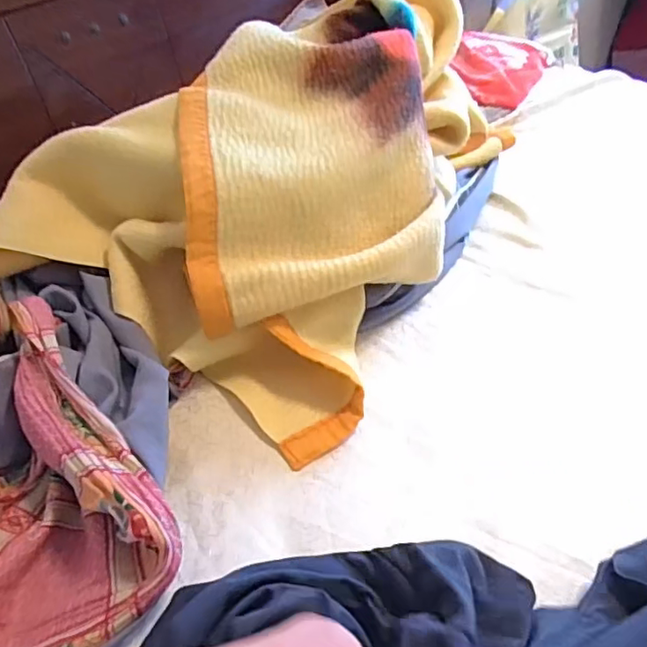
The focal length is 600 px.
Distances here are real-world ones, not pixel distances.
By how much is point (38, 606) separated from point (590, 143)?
1.10 meters

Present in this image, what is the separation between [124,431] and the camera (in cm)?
51.8

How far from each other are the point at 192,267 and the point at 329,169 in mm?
190

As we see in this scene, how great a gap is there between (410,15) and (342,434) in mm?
549

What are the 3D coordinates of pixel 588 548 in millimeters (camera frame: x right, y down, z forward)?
(223, 190, 516)

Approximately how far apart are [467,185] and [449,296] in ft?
0.81

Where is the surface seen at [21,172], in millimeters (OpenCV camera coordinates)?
(-353, -177, 683)

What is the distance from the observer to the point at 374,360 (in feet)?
2.33

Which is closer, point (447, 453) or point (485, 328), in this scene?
point (447, 453)

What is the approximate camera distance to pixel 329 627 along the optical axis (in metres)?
0.31

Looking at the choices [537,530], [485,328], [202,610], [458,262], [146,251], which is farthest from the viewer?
[458,262]

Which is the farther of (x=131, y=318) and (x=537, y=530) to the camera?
(x=131, y=318)

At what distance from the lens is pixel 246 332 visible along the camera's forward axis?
0.68 meters

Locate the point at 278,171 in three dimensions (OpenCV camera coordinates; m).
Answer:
(-0.049, -0.164, 0.647)

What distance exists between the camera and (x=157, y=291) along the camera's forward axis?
2.291ft

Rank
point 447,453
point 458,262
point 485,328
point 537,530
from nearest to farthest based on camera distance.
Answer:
1. point 537,530
2. point 447,453
3. point 485,328
4. point 458,262

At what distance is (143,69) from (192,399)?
82.4 cm

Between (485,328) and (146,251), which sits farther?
(485,328)

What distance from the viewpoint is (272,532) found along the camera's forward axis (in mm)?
535

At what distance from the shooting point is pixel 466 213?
902 millimetres

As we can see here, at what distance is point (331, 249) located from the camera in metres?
0.68

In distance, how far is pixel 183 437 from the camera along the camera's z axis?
61.2 cm

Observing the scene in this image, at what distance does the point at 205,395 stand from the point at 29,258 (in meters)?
0.26
